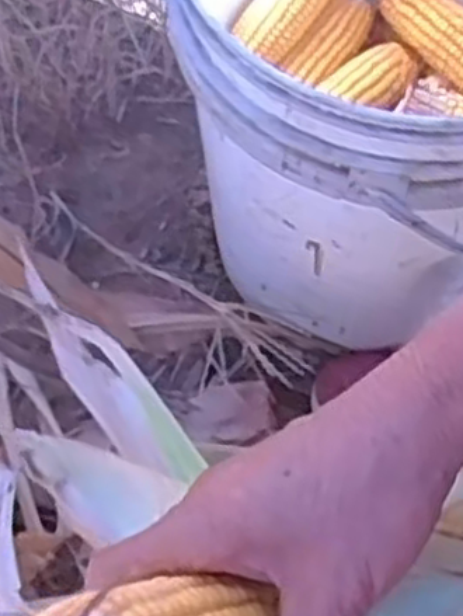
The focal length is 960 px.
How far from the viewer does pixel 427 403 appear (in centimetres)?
29.8

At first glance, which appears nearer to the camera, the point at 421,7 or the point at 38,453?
the point at 38,453

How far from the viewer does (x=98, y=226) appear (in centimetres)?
89.6

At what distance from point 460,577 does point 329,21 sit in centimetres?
51.1

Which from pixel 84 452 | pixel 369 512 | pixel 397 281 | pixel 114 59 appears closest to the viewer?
pixel 369 512

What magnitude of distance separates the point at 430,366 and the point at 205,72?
0.975 ft

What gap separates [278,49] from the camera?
0.73 m

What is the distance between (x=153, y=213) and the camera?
2.924 feet

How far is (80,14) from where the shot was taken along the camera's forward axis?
895mm

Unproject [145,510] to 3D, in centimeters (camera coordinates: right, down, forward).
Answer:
(-3.7, 8.8, 42.4)

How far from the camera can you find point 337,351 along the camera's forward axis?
0.81m

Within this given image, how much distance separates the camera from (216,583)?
0.31 m

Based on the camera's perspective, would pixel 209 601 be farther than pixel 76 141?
No

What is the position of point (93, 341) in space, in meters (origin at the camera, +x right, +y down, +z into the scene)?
(-0.067, 0.016, 0.476)

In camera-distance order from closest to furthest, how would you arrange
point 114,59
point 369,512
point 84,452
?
1. point 369,512
2. point 84,452
3. point 114,59

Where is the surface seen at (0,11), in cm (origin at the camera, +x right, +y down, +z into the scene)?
(-21.7, -27.9, 91.0)

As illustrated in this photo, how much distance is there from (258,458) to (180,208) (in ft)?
1.94

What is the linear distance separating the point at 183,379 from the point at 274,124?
354 millimetres

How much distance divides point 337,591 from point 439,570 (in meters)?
0.07

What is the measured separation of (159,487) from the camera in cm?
42.1

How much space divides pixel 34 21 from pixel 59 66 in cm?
4.8

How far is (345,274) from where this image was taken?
26.60 inches

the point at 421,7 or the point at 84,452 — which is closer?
the point at 84,452
